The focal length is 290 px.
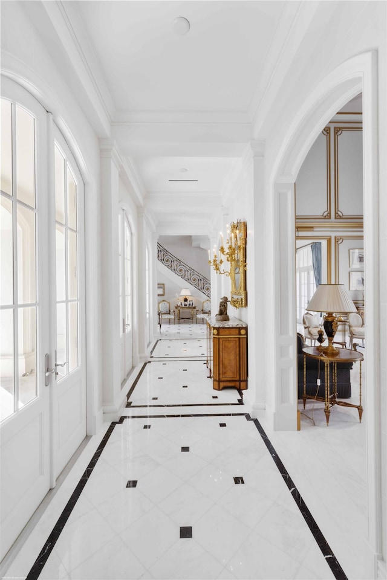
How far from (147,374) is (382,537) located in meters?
4.14

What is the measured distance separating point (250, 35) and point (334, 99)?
889 millimetres

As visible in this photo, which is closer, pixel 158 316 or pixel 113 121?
pixel 113 121

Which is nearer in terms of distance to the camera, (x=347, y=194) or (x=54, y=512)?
(x=54, y=512)

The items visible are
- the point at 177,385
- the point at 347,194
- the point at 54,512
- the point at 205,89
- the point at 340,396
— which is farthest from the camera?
the point at 347,194

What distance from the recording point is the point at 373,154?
4.69 ft

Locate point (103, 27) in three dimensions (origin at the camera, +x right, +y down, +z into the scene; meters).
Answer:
(-0.68, -1.99, 2.17)

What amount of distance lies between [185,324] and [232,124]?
10054mm

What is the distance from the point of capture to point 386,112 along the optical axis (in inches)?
52.7

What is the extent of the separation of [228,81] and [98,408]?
11.9 ft

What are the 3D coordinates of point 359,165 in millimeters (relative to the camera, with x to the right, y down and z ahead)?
(3383, -2545, 5863)

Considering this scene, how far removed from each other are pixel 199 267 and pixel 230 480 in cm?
1306

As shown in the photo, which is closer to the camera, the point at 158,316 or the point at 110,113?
the point at 110,113

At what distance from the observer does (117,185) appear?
3.69 meters

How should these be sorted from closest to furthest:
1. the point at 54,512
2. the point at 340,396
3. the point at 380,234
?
the point at 380,234 → the point at 54,512 → the point at 340,396

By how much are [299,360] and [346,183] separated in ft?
13.9

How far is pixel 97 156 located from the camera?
10.5 feet

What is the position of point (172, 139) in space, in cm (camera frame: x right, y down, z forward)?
(-25, -176, 335)

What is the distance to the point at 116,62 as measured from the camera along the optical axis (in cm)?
255

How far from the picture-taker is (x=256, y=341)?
3389mm

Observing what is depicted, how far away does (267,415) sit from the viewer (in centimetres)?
320

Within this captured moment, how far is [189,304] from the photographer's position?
1354 centimetres

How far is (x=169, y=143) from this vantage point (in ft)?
11.3
